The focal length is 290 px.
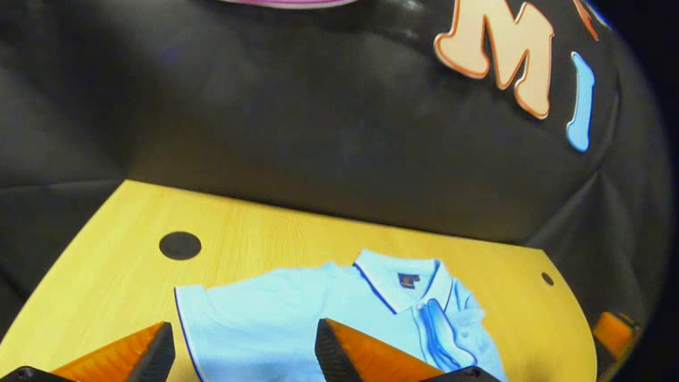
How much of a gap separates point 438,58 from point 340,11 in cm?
15.4

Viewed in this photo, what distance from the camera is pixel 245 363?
0.631 ft

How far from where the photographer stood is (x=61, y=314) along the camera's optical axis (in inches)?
5.34

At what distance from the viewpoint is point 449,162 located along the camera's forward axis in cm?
46.2

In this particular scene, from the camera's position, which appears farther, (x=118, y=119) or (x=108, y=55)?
(x=118, y=119)

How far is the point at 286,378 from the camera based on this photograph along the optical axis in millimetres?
192

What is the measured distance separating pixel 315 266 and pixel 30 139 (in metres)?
0.491

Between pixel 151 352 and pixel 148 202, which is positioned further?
pixel 148 202

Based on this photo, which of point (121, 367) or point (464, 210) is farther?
point (464, 210)

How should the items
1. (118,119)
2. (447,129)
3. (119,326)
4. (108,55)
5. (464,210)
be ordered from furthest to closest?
(464,210), (447,129), (118,119), (108,55), (119,326)

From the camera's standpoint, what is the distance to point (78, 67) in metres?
0.227

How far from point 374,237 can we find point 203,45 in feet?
1.382

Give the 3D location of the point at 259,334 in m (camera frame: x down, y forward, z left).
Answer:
(0.156, 0.231, 0.067)

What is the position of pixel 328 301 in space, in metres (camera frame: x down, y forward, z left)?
(0.145, 0.309, 0.006)

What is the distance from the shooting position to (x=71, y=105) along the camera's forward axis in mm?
250

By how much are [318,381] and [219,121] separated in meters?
0.364

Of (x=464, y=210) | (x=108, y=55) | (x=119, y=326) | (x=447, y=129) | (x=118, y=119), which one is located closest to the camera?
(x=119, y=326)

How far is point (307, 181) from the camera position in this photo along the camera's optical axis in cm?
43.4

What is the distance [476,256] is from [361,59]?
0.472m

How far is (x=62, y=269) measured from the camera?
0.174 m

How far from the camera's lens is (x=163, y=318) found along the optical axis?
195mm

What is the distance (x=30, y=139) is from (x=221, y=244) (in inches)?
14.41

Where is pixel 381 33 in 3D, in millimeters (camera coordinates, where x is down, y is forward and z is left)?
(-232, 322, -74)
